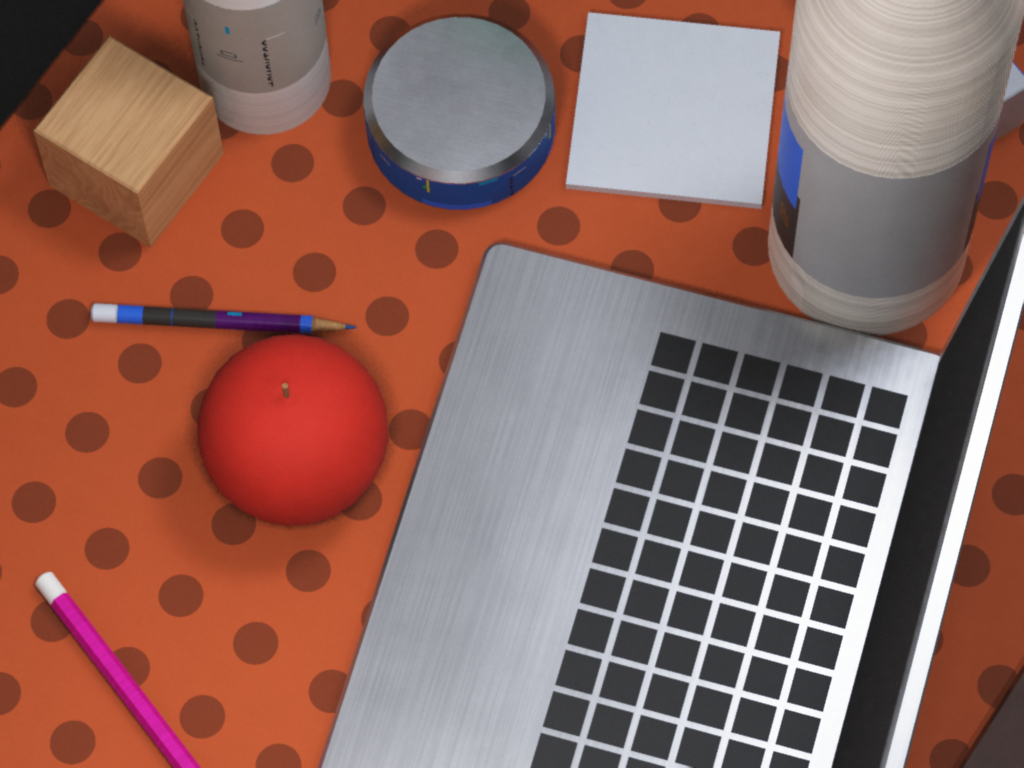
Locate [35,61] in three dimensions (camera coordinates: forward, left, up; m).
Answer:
(2.311, 0.304, 0.206)

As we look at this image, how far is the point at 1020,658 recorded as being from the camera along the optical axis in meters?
1.534

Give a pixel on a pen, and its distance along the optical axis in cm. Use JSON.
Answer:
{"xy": [213, 319], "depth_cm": 159.3}

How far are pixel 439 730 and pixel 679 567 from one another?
0.124 m

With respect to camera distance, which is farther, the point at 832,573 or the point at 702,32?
the point at 702,32

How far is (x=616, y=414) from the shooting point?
5.144ft

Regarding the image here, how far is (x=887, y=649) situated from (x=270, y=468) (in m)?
0.271

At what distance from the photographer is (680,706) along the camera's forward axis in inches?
59.62

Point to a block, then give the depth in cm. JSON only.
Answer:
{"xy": [129, 141], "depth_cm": 157.4}

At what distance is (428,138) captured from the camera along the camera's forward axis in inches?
62.84

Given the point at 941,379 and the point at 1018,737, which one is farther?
the point at 1018,737

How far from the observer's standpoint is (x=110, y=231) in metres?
1.619

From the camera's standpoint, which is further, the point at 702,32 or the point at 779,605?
the point at 702,32

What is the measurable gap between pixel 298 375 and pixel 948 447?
27.8 cm

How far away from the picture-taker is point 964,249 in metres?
1.563

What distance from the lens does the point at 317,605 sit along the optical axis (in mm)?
1548

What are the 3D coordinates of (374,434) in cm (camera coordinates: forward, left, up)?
(152.0, 5.8, -2.1)

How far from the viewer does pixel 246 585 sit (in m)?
1.552

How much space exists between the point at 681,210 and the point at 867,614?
0.210 meters
